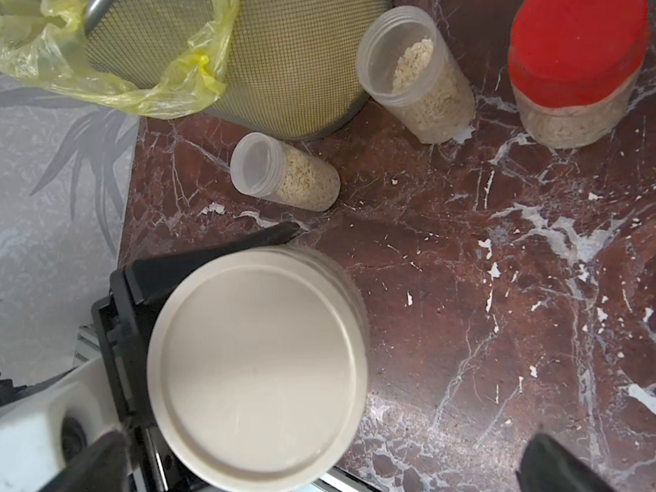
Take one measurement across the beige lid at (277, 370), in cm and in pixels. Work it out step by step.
Real size ≈ 7.8 cm
Endpoints: (147, 372), (367, 370)
Apparent size = √((367 − 147)² + (372 − 370)²) = 220 px
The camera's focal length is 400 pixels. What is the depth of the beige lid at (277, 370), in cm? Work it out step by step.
Depth = focal length × real size ÷ apparent size = 400 × 7.8 ÷ 220 = 14.2 cm
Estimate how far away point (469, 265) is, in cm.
36.7
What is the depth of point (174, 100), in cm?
30.3
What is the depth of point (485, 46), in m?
0.378
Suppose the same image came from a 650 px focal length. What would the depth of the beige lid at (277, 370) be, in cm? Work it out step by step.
Depth = focal length × real size ÷ apparent size = 650 × 7.8 ÷ 220 = 23.0 cm
